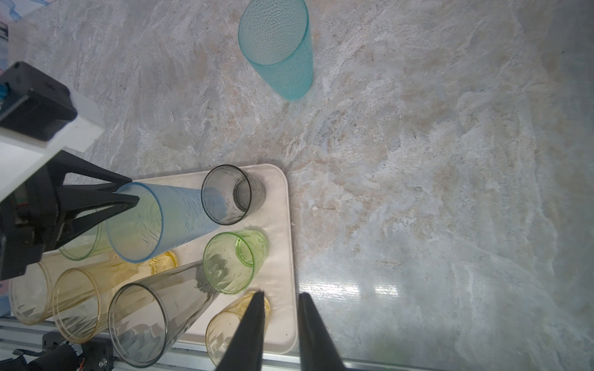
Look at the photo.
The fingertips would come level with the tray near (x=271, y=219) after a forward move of 21 cm.
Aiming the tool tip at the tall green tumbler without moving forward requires 1 cm left and 12 cm up.
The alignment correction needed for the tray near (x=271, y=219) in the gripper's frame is 2 cm left and 11 cm down.
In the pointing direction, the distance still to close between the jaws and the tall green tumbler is 20 cm.
